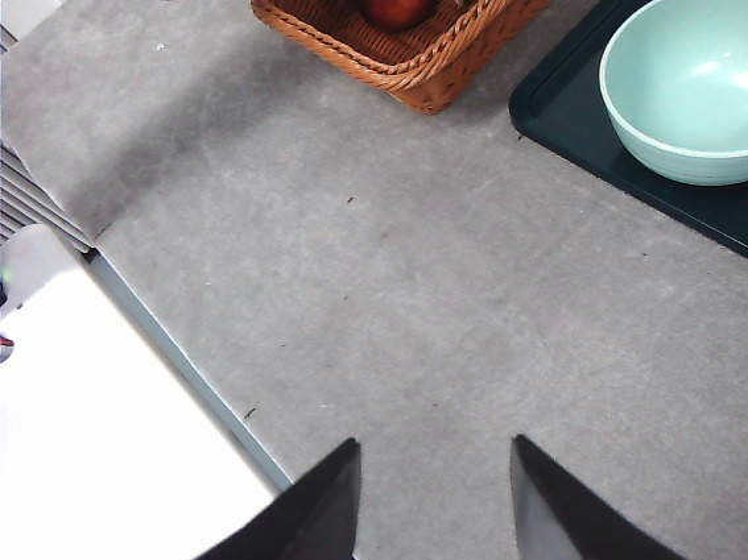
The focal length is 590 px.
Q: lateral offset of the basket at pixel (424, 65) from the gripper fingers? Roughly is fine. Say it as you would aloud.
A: left by five millimetres
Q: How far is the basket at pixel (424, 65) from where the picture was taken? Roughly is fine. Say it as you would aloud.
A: three hundred fifty-six millimetres
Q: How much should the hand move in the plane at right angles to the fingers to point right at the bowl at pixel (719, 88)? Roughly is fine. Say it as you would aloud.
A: right by one hundred seventy-two millimetres and up by sixty-nine millimetres
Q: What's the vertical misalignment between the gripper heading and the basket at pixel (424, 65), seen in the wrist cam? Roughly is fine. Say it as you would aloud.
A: up by eighty-two millimetres
